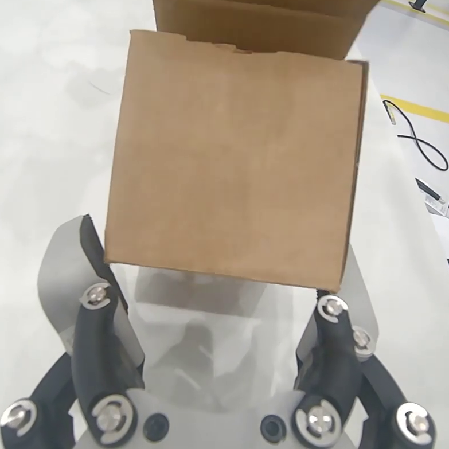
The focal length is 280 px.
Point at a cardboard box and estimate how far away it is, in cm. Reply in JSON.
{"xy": [242, 113], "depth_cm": 9.2}
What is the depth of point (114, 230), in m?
0.094
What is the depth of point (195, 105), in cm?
9.2
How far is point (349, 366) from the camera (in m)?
0.071
